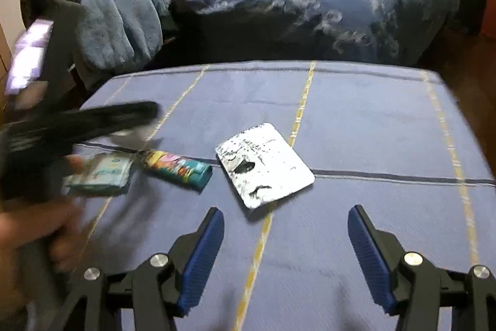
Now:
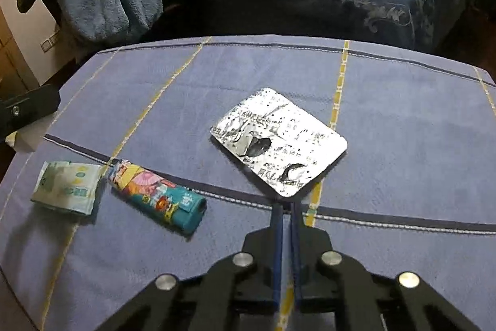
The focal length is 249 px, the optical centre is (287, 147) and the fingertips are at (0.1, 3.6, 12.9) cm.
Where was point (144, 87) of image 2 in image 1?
[161, 102]
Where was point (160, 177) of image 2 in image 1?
[180, 156]
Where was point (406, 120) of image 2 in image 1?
[354, 112]
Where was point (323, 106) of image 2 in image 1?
[292, 108]
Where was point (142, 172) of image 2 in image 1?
[166, 154]
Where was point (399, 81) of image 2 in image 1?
[351, 86]
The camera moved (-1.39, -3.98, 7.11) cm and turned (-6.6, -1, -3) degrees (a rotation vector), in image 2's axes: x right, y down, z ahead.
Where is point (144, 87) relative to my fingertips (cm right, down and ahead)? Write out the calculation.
Same point in image 1: (161, 102)
Lens distortion: too large to triangulate
Depth ~ 21.5 cm
Right of the camera ~ -14.4 cm
Down from the camera ~ -6.0 cm
From the fingertips = (right, down, depth) - fingertips = (-14.4, -6.0, 21.5) - (0.1, 3.6, 12.9) = (-14.5, -9.6, 8.6) cm
Would closing now pinch that exact spot? no
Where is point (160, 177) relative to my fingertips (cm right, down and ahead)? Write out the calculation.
Same point in image 1: (180, 156)
Lens distortion: noticeable, but triangulation still works here
With the camera's turn undone = (180, 156) rotated by (6.6, 1, 3) degrees = (185, 122)
Parallax in y = 122 - 177 = -55 px
Pixels from centre = 122 - 147 = -25 px
Depth = (focal length * move down - pixels from centre * move ahead) / parallax = (249 * (-3.98) - (-25) * 7.11) / (-55) = (-991.02 - (-177.75)) / (-55) = -813.27 / (-55) = 14.8 cm
Right of the camera ~ -8.4 cm
Down from the camera ~ 2.0 cm
From the fingertips = (right, down, depth) - fingertips = (-8.4, 2.0, 14.8) - (0.1, 3.6, 12.9) = (-8.5, -1.6, 1.9) cm
Would closing now pinch that exact spot? no
